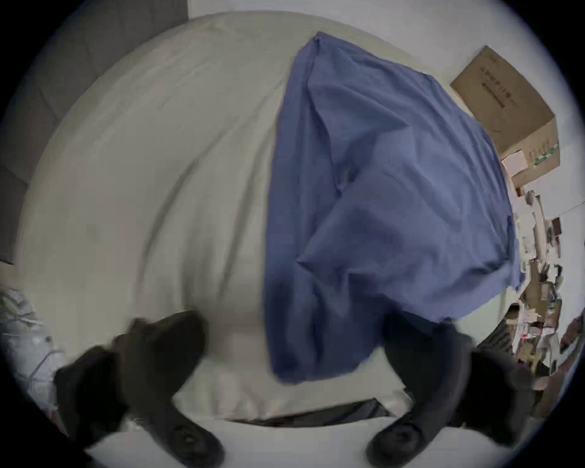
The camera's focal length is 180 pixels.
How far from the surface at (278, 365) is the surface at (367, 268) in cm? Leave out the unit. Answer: 7.6
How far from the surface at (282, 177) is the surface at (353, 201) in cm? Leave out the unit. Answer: 4.3
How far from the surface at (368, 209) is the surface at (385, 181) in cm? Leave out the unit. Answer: 2.8
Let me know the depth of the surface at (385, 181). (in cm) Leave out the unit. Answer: 10.2
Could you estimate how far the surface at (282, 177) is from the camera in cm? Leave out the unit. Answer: 9.7
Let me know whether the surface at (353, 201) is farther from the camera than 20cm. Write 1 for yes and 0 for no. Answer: 0
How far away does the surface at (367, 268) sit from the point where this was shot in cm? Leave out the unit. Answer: 9.1
